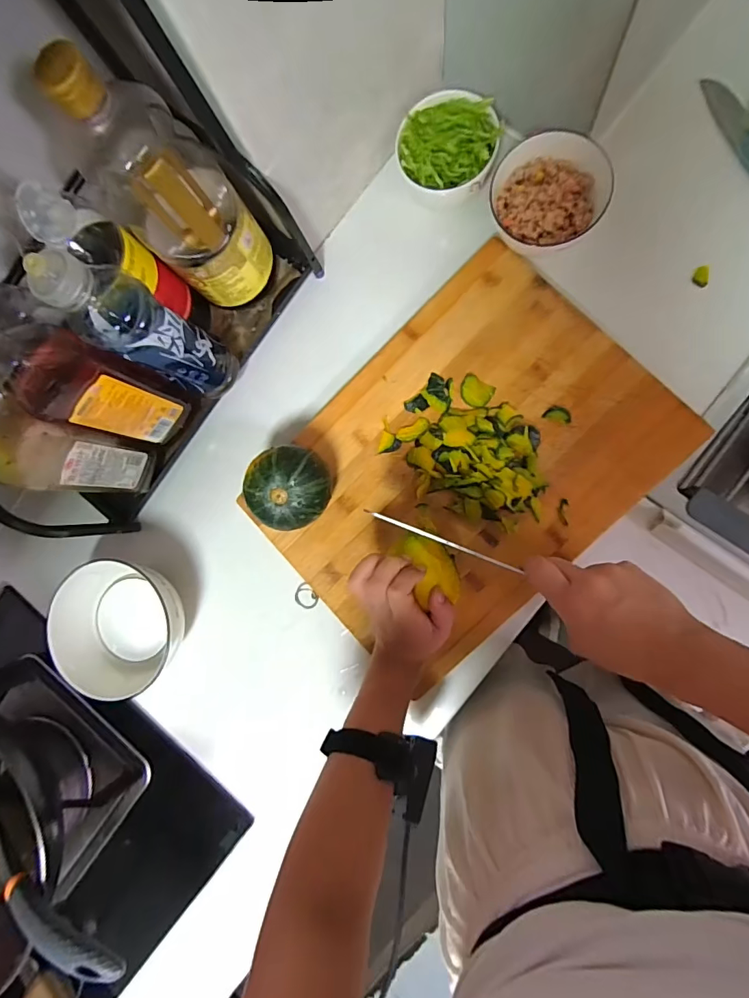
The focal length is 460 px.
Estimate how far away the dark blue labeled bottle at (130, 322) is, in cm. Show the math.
Opposite edges: (34, 253), (220, 395)
Physical span ~ 22.4 cm
Span in pixels = sqrt((220 - 34)**2 + (395 - 253)**2) = 234 px
Depth = focal length * physical span / span in pixels = 460 * 22.4 / 234 = 44.0 cm
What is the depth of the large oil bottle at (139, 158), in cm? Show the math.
Opposite edges: (40, 51), (261, 294)
Physical span ~ 29.0 cm
Span in pixels = sqrt((261 - 40)**2 + (294 - 51)**2) = 328 px
Depth = focal length * physical span / span in pixels = 460 * 29.0 / 328 = 40.7 cm
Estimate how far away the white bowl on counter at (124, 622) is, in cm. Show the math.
Opposite edges: (115, 560), (115, 702)
Physical span ~ 16.5 cm
Span in pixels = 702 - 560 = 142 px
Depth = focal length * physical span / span in pixels = 460 * 16.5 / 142 = 53.5 cm
